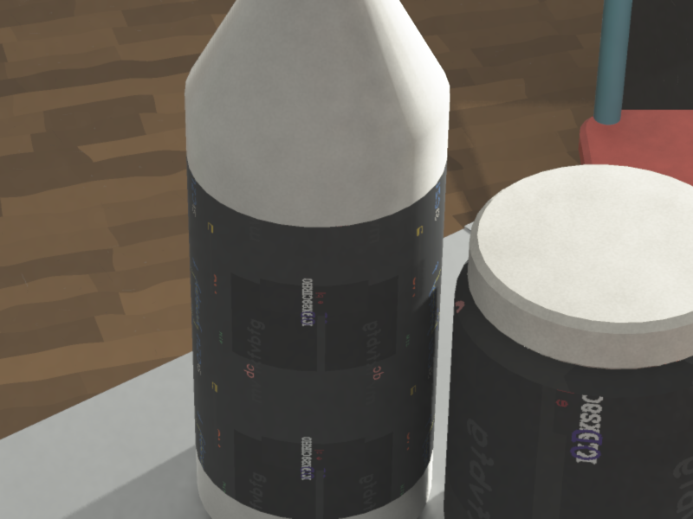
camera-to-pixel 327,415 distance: 0.639 m
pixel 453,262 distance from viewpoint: 0.783 m
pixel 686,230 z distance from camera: 0.625 m
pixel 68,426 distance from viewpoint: 0.715 m
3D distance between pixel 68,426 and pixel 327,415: 0.109 m
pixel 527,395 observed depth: 0.610 m
